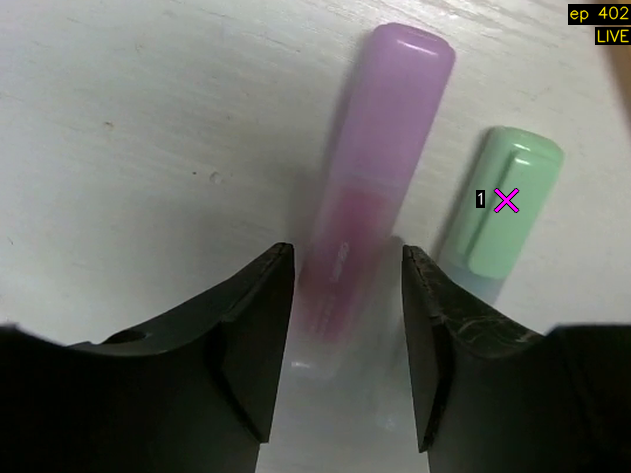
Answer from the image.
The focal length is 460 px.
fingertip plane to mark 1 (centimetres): 0.6
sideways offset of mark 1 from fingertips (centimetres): 4.8 to the right
